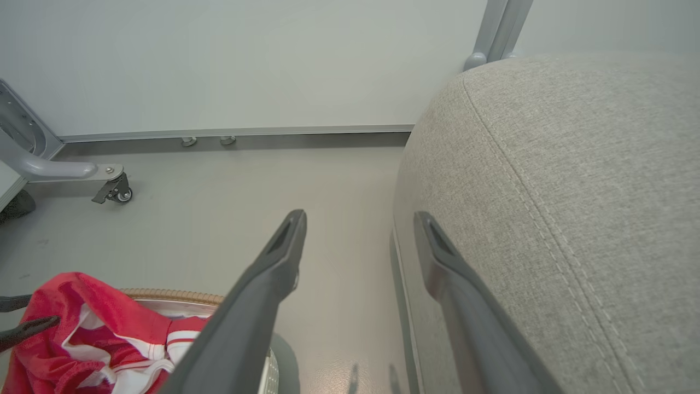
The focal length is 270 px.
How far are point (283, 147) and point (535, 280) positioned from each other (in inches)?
24.66

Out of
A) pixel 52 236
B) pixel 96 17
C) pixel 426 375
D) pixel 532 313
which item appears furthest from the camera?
pixel 52 236

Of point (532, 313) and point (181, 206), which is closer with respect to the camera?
point (532, 313)

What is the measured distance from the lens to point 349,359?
0.384 m

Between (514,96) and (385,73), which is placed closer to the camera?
(514,96)

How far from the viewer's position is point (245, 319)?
66 millimetres

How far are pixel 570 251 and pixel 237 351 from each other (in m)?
0.158

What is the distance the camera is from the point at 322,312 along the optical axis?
42.8 centimetres

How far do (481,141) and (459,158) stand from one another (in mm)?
21

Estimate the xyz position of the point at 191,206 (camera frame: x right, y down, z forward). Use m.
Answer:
(-0.338, 0.021, 0.568)

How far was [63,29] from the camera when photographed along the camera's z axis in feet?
1.418

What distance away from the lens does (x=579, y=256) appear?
13.1 centimetres

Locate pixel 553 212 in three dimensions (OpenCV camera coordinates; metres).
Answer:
(0.114, 0.009, 0.148)

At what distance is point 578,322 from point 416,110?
52.8cm

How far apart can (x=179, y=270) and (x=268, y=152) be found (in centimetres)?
32.8

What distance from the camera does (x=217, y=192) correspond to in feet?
1.940

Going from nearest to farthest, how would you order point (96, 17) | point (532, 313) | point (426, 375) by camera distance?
1. point (532, 313)
2. point (426, 375)
3. point (96, 17)

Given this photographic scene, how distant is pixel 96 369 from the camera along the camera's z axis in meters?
0.253

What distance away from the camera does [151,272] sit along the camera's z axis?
1.556 ft

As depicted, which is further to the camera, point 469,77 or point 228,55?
point 228,55

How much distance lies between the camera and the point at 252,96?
1.801ft

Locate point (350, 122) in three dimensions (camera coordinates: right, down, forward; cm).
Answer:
(0.2, -16.6, 60.5)

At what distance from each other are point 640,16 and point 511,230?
60.5cm
